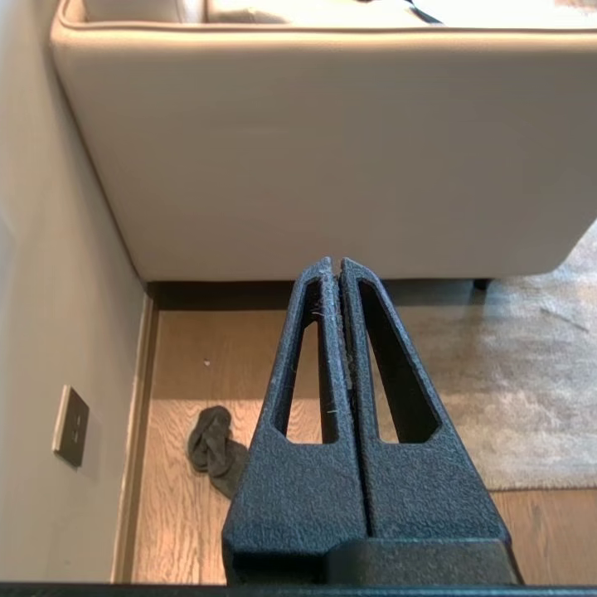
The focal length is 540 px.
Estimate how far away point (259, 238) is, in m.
0.953
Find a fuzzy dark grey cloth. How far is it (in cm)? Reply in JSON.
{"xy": [217, 454], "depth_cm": 99.0}
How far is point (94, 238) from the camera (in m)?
0.804
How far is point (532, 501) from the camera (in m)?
1.027
